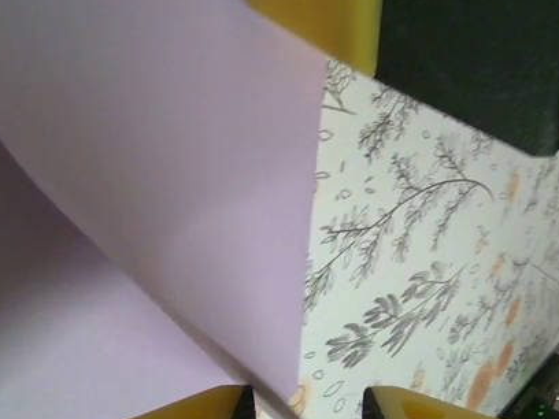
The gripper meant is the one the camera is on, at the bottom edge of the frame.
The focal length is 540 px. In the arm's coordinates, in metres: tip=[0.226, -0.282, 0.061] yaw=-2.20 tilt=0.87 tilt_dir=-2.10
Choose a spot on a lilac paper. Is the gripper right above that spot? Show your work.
Lilac paper: pixel (155, 104)
Spot straight below the gripper: (149, 317)
Gap right in the image ≈ 0.008 m
Gap up in the image ≈ 0.048 m
Image right, in the arm's axes = (cos(yaw), sin(yaw)) = (cos(-2.20), sin(-2.20)) = (-0.589, -0.808)
Image up, in the arm's axes = (-sin(yaw), cos(yaw)) = (0.808, -0.589)
Move = gap right × image right + gap up × image up = 0.008 × (-0.589, -0.808) + 0.048 × (0.808, -0.589) = (0.034, -0.035) m
Target = tip + move = (0.226, -0.282) + (0.034, -0.035) = (0.260, -0.317) m
Distance to move = √(0.034² + (-0.035)²) = 0.049 m
Lined up (within 0.02 m)? 0.049 ≥ 0.02, so no
